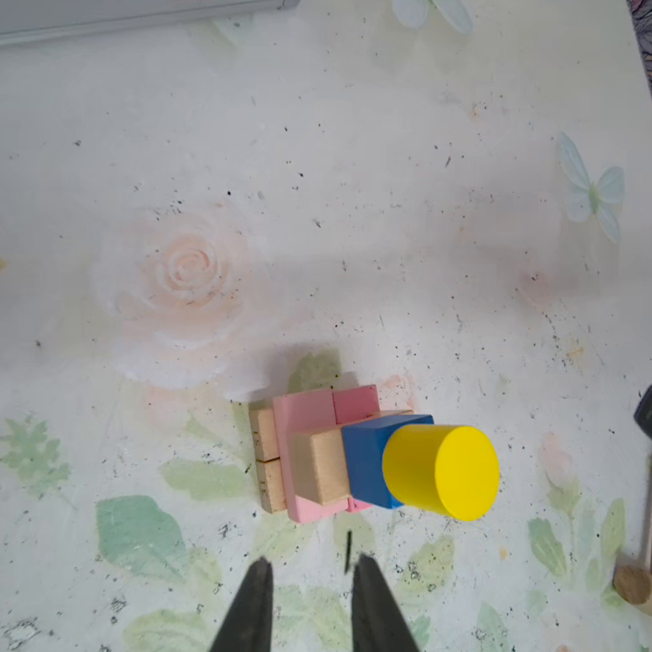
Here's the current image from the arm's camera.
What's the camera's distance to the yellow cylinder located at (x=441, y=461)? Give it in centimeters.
Depth: 14.6 cm.
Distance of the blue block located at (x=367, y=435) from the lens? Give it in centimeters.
The depth is 18.1 cm.
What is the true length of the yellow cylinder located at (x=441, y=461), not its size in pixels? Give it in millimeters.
Estimated 42 mm.
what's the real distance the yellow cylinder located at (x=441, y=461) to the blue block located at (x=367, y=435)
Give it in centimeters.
roughly 4.1 cm
